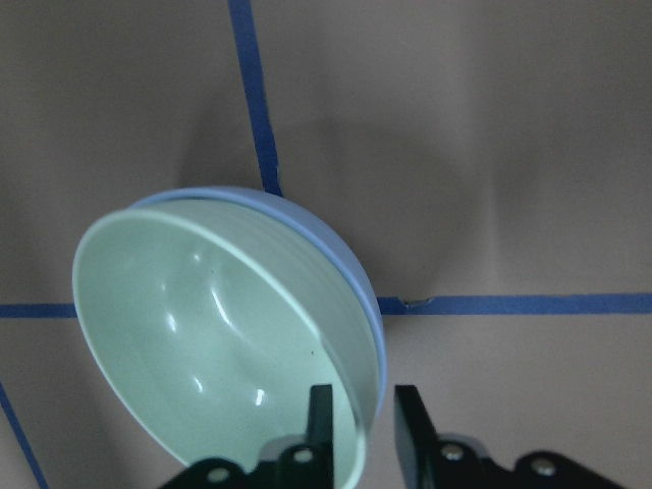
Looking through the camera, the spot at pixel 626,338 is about 21 centimetres away.
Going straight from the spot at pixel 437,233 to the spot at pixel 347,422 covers 9 centimetres.
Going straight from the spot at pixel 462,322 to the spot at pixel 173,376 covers 14 centimetres.
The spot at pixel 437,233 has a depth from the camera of 21 centimetres.
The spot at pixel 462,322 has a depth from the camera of 23 centimetres.
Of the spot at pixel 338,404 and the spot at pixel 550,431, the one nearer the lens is the spot at pixel 338,404.
